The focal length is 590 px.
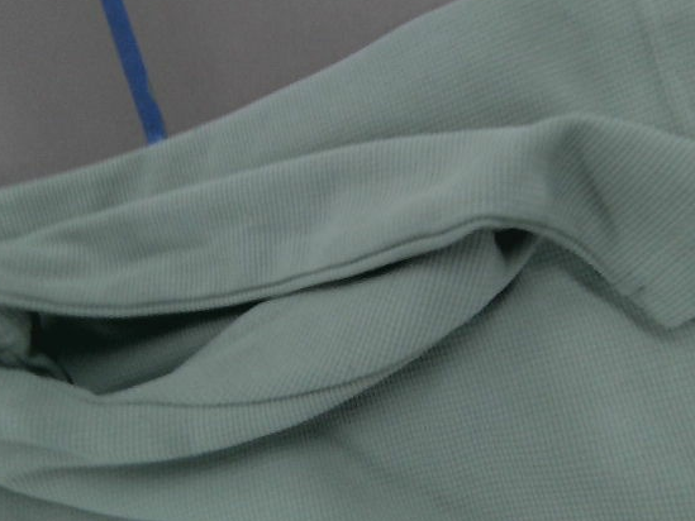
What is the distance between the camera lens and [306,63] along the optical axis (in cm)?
22.4

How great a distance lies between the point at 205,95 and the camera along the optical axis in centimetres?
23.2

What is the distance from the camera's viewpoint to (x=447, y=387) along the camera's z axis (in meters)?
0.201

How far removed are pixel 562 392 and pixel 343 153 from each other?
4.24 inches

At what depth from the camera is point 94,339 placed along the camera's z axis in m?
0.220

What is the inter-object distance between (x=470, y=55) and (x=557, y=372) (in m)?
0.113

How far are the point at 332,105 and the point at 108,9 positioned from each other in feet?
0.353

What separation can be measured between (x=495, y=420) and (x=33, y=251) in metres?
0.178

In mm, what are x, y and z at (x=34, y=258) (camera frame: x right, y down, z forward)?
(-117, -1, 217)

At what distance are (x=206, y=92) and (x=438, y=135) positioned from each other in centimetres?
9.7

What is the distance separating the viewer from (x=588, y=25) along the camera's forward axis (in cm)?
19.9

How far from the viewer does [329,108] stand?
0.708 feet

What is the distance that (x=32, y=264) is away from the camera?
0.708ft

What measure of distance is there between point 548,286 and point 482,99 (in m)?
0.069

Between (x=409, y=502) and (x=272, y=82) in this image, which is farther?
(x=272, y=82)

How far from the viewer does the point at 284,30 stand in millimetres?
227

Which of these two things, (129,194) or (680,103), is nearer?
(680,103)

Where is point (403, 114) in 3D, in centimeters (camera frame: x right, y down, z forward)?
(2.0, -5.3, 21.0)

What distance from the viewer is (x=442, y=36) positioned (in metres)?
0.210

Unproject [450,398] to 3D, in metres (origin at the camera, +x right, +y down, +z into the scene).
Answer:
(0.035, 0.047, 0.201)

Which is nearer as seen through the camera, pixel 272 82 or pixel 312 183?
pixel 312 183
